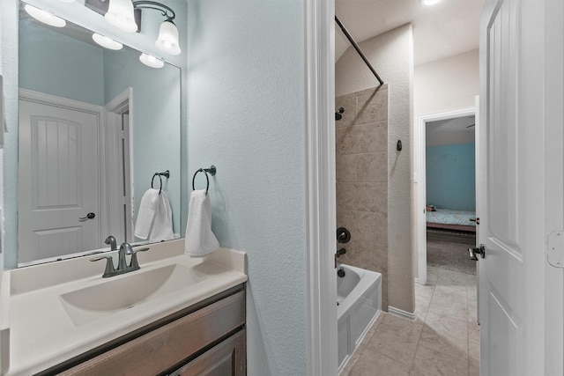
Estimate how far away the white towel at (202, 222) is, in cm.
114.7
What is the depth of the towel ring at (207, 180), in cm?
129.5
